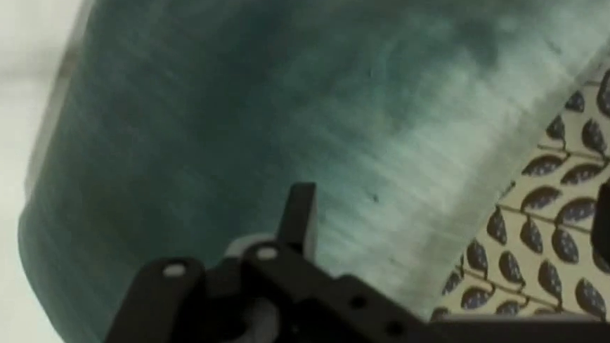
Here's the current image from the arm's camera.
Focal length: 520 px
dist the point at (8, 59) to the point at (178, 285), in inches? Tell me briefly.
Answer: My estimate is 16.3 inches.
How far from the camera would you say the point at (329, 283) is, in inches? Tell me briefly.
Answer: I'd estimate 3.9 inches.
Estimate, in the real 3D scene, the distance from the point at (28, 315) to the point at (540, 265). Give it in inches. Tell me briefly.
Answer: 20.4 inches or so.
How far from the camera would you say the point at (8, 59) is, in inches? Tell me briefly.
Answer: 17.4 inches from the camera.
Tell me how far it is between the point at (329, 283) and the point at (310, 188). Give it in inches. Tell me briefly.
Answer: The distance is about 2.2 inches.
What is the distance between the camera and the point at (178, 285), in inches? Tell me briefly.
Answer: Depth: 4.2 inches.
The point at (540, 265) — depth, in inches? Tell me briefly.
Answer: Its depth is about 10.9 inches.
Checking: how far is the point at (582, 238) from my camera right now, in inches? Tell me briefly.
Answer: Its depth is about 10.4 inches.
